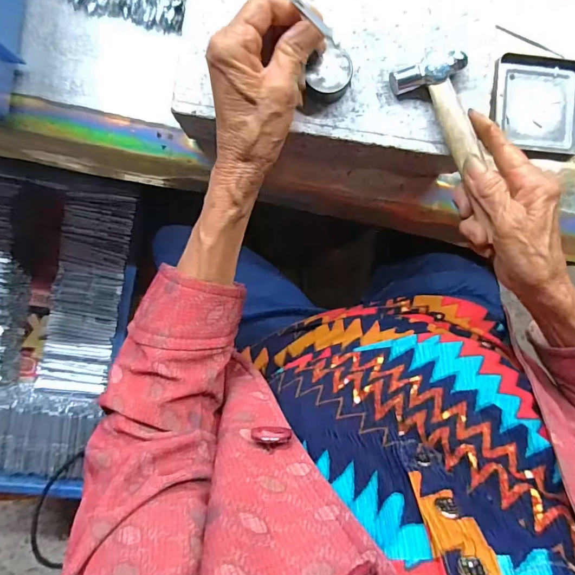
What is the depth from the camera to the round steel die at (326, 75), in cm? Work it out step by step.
Opposite edges: (328, 40), (328, 103)
Actual size parallel to the image plane ≈ 4.7 cm
Size in the image = 103 - 40 = 63 px
Focal length ≈ 410 px
Distance = focal length · actual size / size in the image = 410 · 4.7 / 63 = 30.6 cm
